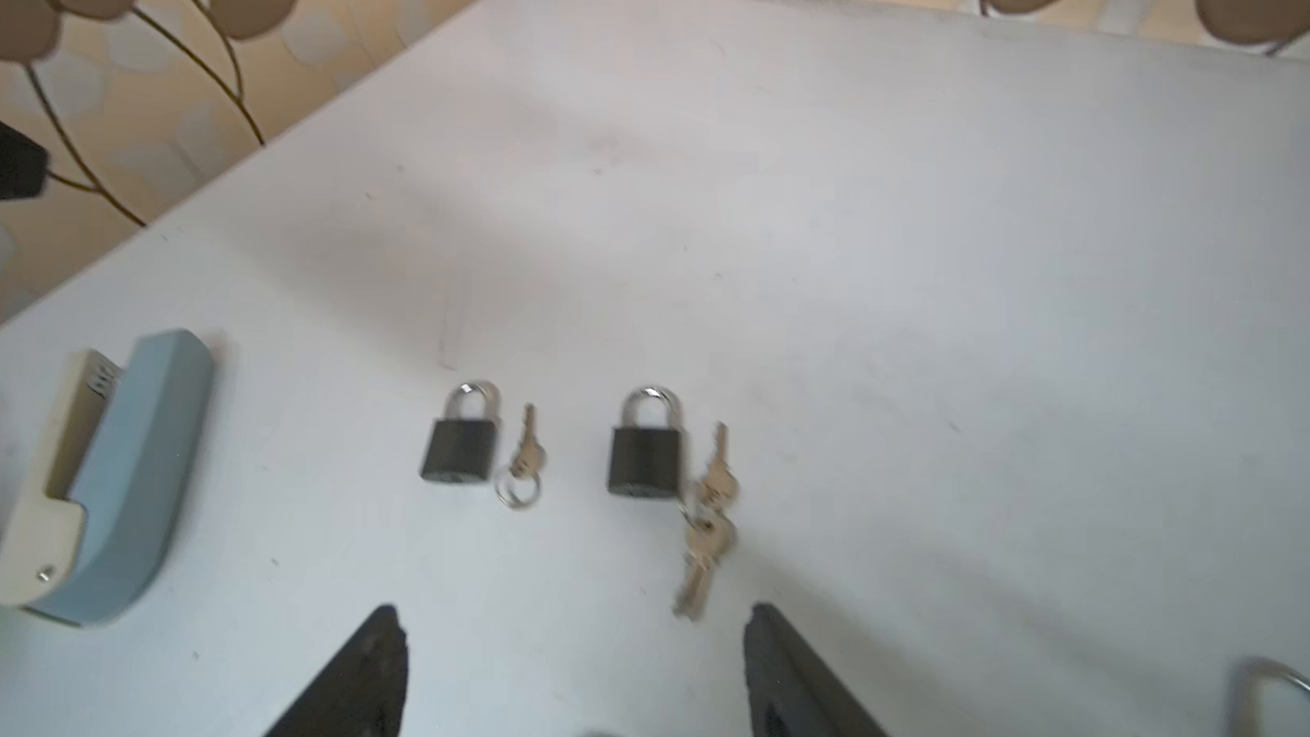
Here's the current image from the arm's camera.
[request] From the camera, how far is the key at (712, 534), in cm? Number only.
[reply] 22.2
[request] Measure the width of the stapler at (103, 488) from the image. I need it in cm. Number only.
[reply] 7.5
